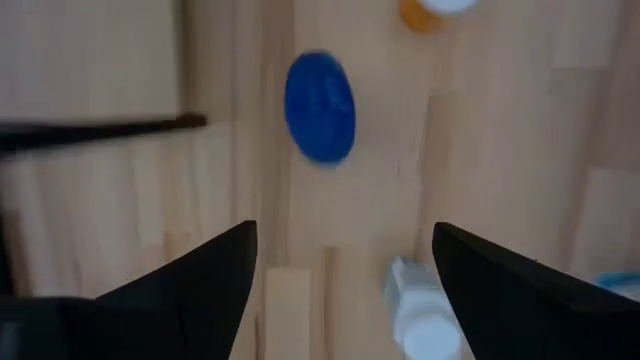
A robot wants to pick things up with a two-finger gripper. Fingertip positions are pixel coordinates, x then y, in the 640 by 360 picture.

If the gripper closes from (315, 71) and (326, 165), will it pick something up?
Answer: No

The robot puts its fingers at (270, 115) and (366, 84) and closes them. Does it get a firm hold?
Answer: Yes

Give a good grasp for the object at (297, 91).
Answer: [[271, 112], [371, 109]]

